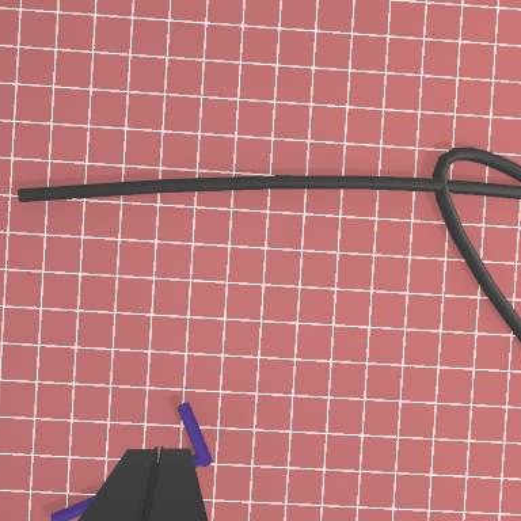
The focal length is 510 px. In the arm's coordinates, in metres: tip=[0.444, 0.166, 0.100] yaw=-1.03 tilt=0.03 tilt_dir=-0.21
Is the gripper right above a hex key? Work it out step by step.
Hex key: at (198, 456)
Going straight down, the gripper lands at: (170, 364)
Gap right in the picture ≈ 0.014 m
Gap up in the picture ≈ -0.045 m
Picture right, in the arm's axes = (cos(yaw), sin(yaw)) = (cos(-1.03), sin(-1.03)) = (0.515, -0.857)
Picture up, in the arm's axes = (-sin(yaw), cos(yaw)) = (0.857, 0.515)
Move = gap right × picture right + gap up × picture up = 0.014 × (0.515, -0.857) + (-0.045) × (0.857, 0.515) = (-0.031, -0.035) m
Goal = tip + move = (0.444, 0.166) + (-0.031, -0.035) = (0.413, 0.131) m
Length of the move = √((-0.031)² + (-0.035)²) = 0.047 m
Lined up (within 0.02 m)? 0.047 ≥ 0.02, so no
